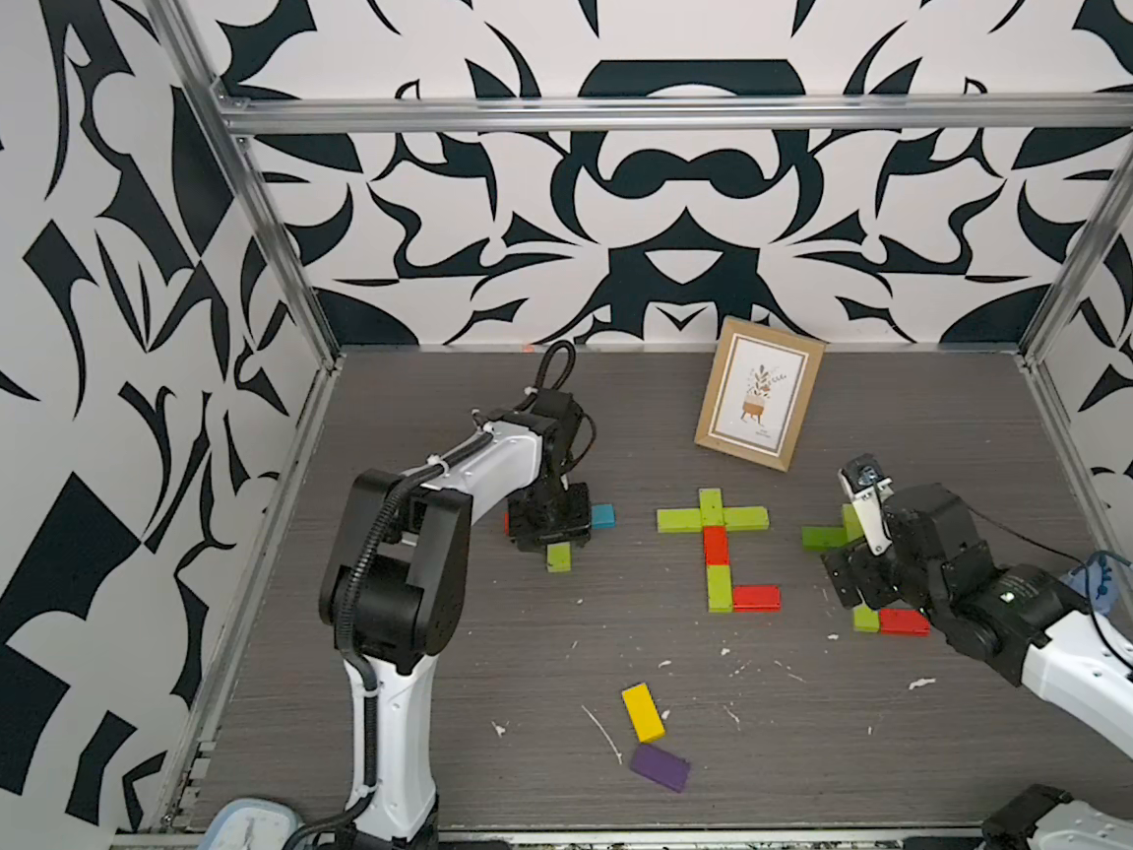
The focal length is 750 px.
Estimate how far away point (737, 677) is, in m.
0.89
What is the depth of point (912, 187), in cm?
104.7
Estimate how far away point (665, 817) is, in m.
0.80
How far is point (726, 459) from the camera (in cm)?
108.2
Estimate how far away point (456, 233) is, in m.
1.11
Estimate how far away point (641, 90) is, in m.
0.95
